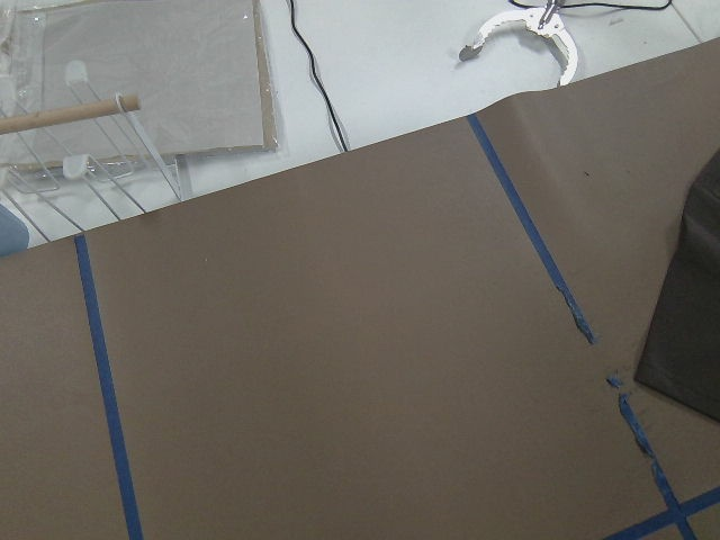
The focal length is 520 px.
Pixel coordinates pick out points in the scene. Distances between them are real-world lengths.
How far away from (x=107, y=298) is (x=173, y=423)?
0.426 feet

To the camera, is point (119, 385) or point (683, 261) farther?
point (683, 261)

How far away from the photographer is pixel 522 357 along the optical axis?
0.455 m

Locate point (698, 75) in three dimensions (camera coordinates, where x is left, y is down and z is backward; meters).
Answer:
(-0.366, -0.214, -0.564)

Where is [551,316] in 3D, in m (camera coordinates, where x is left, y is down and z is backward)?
(-0.171, 0.039, -0.468)

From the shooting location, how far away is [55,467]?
16.46 inches

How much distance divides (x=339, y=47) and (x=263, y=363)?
46.1 cm

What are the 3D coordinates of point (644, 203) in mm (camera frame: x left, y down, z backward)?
(-276, -68, -510)

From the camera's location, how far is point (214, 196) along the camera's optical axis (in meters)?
0.506

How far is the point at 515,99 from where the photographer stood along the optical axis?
21.46 inches

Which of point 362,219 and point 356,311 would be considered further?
point 362,219

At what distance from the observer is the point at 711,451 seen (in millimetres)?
429

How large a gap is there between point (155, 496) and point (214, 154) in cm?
39.4

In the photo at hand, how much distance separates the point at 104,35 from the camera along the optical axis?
691 millimetres

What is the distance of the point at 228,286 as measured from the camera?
474 mm

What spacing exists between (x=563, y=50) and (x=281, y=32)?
1.239 feet

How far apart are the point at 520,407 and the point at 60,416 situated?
383 millimetres

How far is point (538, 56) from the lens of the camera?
0.702 m

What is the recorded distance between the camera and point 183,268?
1.573ft

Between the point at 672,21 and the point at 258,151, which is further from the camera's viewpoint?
the point at 672,21

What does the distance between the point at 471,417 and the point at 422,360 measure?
6.2 cm

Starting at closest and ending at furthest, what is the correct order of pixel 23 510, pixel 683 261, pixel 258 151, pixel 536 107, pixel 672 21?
pixel 23 510 → pixel 683 261 → pixel 536 107 → pixel 258 151 → pixel 672 21

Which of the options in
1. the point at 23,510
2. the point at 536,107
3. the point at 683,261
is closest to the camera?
the point at 23,510
